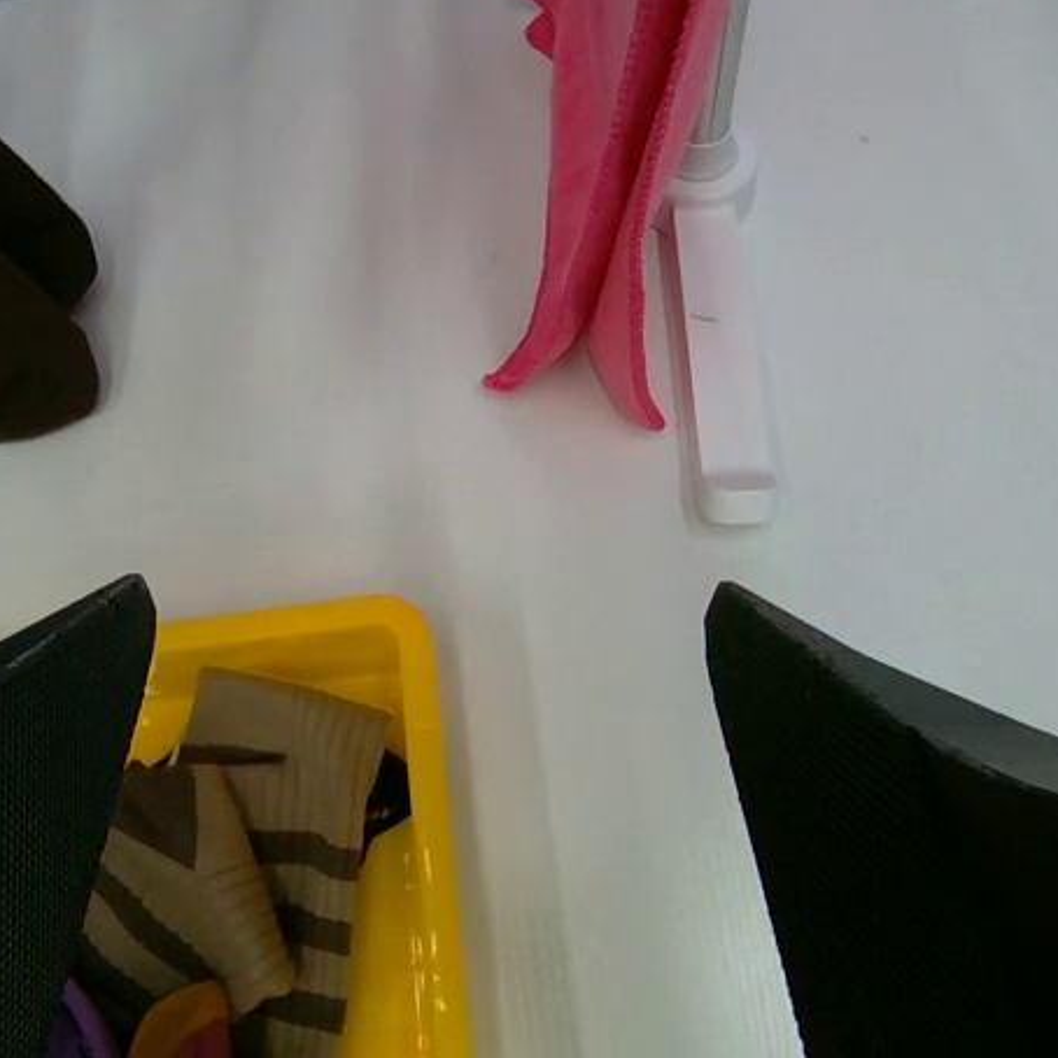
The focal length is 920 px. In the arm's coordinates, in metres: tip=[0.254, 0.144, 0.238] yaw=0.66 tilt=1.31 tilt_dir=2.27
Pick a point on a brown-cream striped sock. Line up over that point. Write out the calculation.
Brown-cream striped sock: at (304, 802)
Going straight down, the gripper lands at: (523, 786)
Gap right in the image: about -0.077 m
Gap up in the image: about -0.009 m
Image right, in the arm's axes = (cos(yaw), sin(yaw)) = (cos(0.66), sin(0.66)) = (0.790, 0.613)
Image up, in the arm's axes = (-sin(yaw), cos(yaw)) = (-0.613, 0.790)
Move = gap right * image right + gap up * image up = -0.077 * (0.790, 0.613) + (-0.009) * (-0.613, 0.790) = (-0.055, -0.054) m
New position = tip + move = (0.254, 0.144) + (-0.055, -0.054) = (0.199, 0.090) m
Length of the move = sqrt((-0.055)^2 + (-0.054)^2) = 0.077 m
Lined up to begin with (within 0.02 m)? 0.077 >= 0.02, so no
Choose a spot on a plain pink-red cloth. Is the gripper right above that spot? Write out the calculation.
Plain pink-red cloth: at (630, 26)
Going straight down, the gripper lands at: (523, 786)
Gap right in the image: about 0.047 m
Gap up in the image: about 0.172 m
Image right, in the arm's axes = (cos(yaw), sin(yaw)) = (cos(0.66), sin(0.66)) = (0.790, 0.613)
Image up, in the arm's axes = (-sin(yaw), cos(yaw)) = (-0.613, 0.790)
Move = gap right * image right + gap up * image up = 0.047 * (0.790, 0.613) + 0.172 * (-0.613, 0.790) = (-0.068, 0.165) m
New position = tip + move = (0.254, 0.144) + (-0.068, 0.165) = (0.186, 0.309) m
Length of the move = sqrt((-0.068)^2 + 0.165^2) = 0.178 m
Lined up (within 0.02 m)? 0.178 >= 0.02, so no
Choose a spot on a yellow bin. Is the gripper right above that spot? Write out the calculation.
Yellow bin: at (364, 651)
Going straight down, the gripper lands at: (523, 786)
Gap right in the image: about -0.055 m
Gap up in the image: about 0.044 m
Image right, in the arm's axes = (cos(yaw), sin(yaw)) = (cos(0.66), sin(0.66)) = (0.790, 0.613)
Image up, in the arm's axes = (-sin(yaw), cos(yaw)) = (-0.613, 0.790)
Move = gap right * image right + gap up * image up = -0.055 * (0.790, 0.613) + 0.044 * (-0.613, 0.790) = (-0.070, 0.001) m
New position = tip + move = (0.254, 0.144) + (-0.070, 0.001) = (0.184, 0.145) m
Length of the move = sqrt((-0.070)^2 + 0.001^2) = 0.070 m
Lined up (within 0.02 m)? 0.070 >= 0.02, so no
